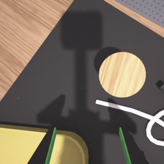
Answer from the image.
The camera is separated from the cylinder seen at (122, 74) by 14.1 centimeters.
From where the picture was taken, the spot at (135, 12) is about 22.4 centimeters away.
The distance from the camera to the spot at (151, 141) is 19.9 centimeters.
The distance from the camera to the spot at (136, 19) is 22.3 centimeters.
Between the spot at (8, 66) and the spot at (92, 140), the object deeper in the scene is the spot at (8, 66).
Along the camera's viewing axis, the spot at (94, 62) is 23.5 centimeters out.
